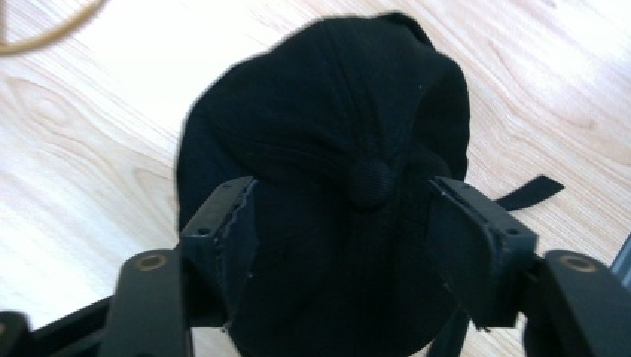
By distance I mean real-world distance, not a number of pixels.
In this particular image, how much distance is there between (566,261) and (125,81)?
0.242 meters

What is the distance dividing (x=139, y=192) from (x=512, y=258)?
0.675 feet

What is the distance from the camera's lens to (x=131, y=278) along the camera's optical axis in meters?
0.061

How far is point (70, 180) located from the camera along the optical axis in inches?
7.96

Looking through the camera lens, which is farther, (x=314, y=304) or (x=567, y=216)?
(x=567, y=216)

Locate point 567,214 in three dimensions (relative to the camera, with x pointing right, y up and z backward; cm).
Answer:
(17.9, -2.6, -22.7)

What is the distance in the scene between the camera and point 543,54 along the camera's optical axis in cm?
23.8

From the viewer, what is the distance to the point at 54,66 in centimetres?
20.9

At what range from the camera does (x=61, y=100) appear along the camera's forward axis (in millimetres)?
207

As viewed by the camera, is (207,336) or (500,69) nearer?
(207,336)

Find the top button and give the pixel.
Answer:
(369, 182)

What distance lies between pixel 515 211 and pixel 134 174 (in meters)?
0.257

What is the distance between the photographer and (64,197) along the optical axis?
0.659 ft

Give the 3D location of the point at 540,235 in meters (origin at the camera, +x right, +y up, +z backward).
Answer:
(0.157, -0.040, -0.224)

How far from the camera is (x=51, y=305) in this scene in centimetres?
19.4

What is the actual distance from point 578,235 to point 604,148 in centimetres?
6.9

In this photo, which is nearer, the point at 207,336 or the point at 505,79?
the point at 207,336

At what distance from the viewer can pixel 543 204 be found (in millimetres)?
226
